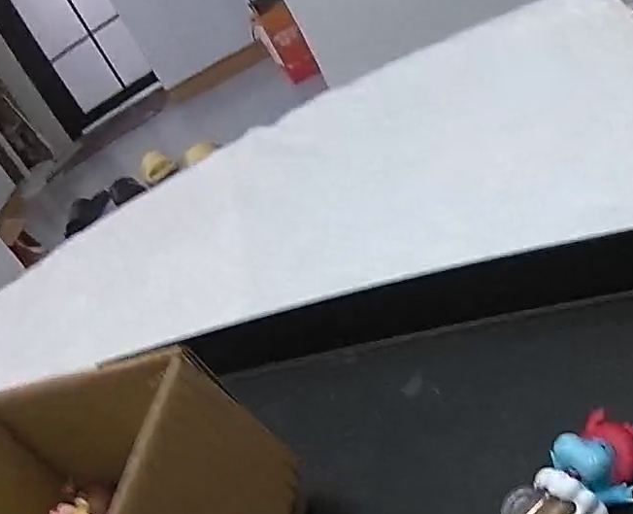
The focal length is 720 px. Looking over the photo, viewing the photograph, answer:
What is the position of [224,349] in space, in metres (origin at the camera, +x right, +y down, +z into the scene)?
(-0.051, 0.049, 0.398)

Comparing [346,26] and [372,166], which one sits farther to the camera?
[346,26]

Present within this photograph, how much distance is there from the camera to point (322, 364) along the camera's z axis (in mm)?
372

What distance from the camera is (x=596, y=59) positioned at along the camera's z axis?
50.3 centimetres

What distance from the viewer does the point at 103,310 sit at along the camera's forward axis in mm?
604

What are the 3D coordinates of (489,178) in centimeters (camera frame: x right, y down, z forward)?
(10.6, -5.1, 44.5)

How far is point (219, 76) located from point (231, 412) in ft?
9.069

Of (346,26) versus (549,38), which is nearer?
(549,38)

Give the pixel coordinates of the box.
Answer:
(186, 468)

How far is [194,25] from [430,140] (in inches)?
97.22

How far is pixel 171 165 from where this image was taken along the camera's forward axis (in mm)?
2267

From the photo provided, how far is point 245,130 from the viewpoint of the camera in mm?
2252

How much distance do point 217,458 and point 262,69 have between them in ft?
8.459

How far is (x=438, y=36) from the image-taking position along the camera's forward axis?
1.629 metres

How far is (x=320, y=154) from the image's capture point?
0.606 m

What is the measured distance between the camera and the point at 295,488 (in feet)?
0.911

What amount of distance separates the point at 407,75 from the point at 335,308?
1.179 feet

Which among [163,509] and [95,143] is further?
[95,143]
